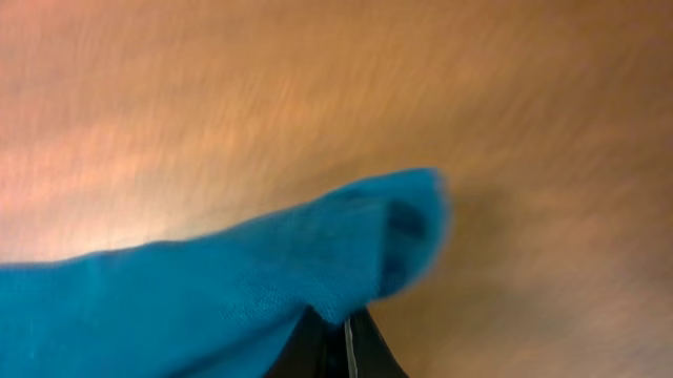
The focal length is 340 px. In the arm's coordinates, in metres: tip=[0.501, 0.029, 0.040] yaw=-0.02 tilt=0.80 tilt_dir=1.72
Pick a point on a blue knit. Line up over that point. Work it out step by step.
Blue knit: at (158, 309)
Going straight down, the gripper lands at: (353, 314)
Offset right in the picture ≈ -0.090 m
Offset up in the picture ≈ 0.001 m
Picture right, in the arm's axes = (cos(yaw), sin(yaw)) = (cos(-0.02), sin(-0.02)) = (1.000, -0.020)
Picture up, in the arm's axes = (-sin(yaw), cos(yaw)) = (0.020, 1.000)
Move = offset right * picture right + offset up * picture up = -0.090 * (1.000, -0.020) + 0.001 * (0.020, 1.000) = (-0.090, 0.003) m
Target = tip + move = (0.501, 0.029) + (-0.090, 0.003) = (0.411, 0.032) m
Length of the move = sqrt((-0.090)^2 + 0.003^2) = 0.090 m
Lined up before the move (within 0.02 m)? 0.090 >= 0.02, so no
